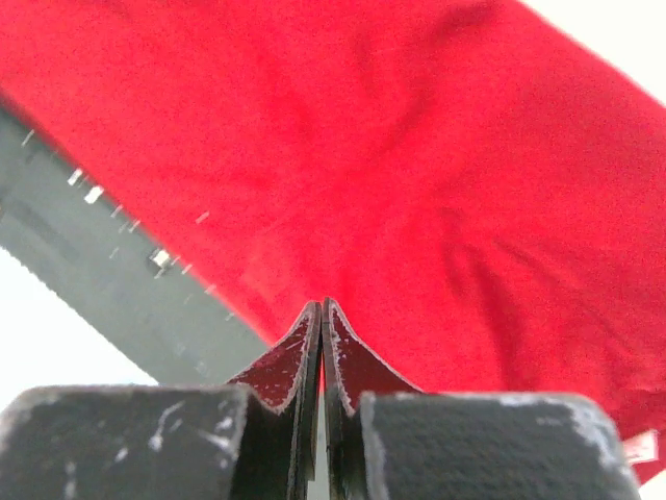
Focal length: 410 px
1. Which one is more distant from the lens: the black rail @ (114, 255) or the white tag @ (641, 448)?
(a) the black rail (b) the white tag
(a)
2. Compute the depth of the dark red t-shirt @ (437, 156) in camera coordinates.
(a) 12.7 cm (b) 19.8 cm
(b)
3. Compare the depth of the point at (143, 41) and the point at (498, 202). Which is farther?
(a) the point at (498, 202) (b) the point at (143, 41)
(b)
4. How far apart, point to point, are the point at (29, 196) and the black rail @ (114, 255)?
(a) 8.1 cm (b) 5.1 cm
(a)
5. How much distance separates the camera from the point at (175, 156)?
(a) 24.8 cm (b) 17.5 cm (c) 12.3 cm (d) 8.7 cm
(a)
